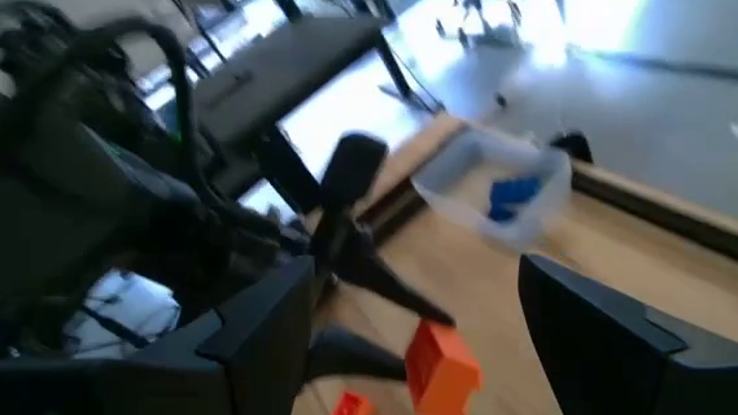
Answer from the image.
the surface at <366, 297> observed depth (centimeters) = 58.5
the brick located at <441, 362> observed depth (centimeters) = 20.7
the surface at <564, 362> observed depth (centimeters) = 8.3
the surface at <583, 121> observed depth (centimeters) = 191.5
the surface at <297, 279> observed depth (centimeters) = 9.2
the surface at <273, 335> observed depth (centimeters) = 7.8
the surface at <273, 335> → the brick located at <441, 362> length (centimeters) = 14.9
